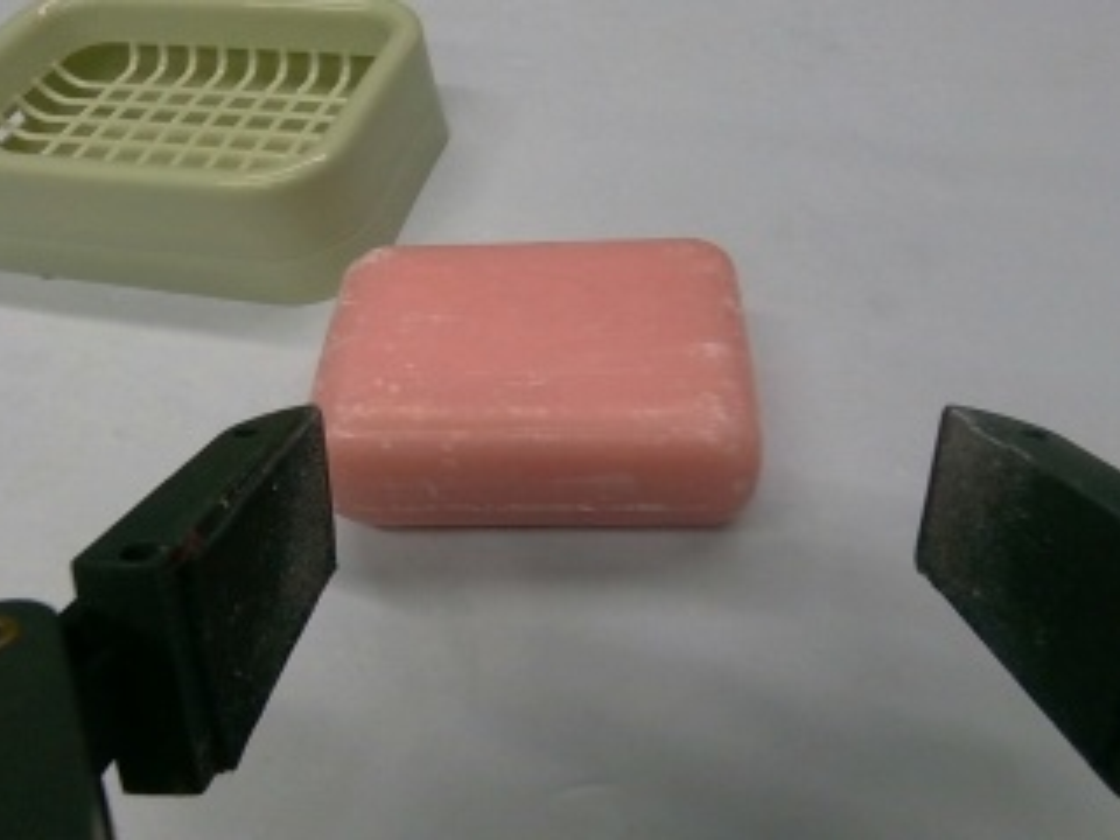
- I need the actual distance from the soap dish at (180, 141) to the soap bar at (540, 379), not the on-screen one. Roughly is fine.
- Approx. 14 centimeters.
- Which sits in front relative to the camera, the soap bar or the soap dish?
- The soap bar.
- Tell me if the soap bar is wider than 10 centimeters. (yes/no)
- No.
